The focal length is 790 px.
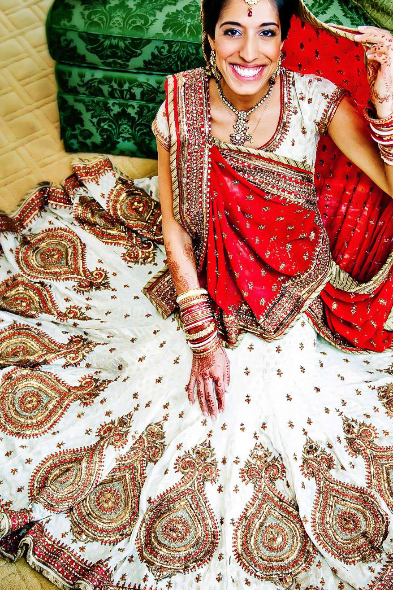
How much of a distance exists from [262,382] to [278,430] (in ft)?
0.38

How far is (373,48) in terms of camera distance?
57.8 inches

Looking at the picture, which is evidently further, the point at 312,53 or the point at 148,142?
the point at 148,142

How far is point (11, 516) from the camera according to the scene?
1.83 metres

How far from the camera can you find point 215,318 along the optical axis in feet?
5.95

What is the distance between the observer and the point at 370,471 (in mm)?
1872

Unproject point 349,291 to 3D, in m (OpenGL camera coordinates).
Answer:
(0.38, 0.01, -1.92)

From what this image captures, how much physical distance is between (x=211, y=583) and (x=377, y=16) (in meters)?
1.57

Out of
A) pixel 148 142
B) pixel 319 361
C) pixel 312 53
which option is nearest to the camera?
pixel 312 53

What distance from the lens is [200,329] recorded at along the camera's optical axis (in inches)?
70.0

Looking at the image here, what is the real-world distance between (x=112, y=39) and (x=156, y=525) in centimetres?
135

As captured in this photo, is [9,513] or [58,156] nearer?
[9,513]

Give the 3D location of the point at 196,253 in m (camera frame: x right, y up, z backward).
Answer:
(0.00, 0.10, -1.88)

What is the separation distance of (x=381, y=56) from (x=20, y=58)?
5.80ft

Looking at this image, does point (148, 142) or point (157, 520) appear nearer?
point (157, 520)

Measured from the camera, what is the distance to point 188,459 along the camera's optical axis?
186 centimetres

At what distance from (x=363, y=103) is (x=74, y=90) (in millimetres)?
1073

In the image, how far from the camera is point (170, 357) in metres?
1.94

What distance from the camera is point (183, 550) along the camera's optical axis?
1.77 m

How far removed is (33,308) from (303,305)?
0.77 meters

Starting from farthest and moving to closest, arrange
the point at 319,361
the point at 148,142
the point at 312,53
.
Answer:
the point at 148,142 → the point at 319,361 → the point at 312,53

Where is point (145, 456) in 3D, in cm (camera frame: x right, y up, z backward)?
(-12, -37, -188)

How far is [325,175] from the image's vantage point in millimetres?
1817
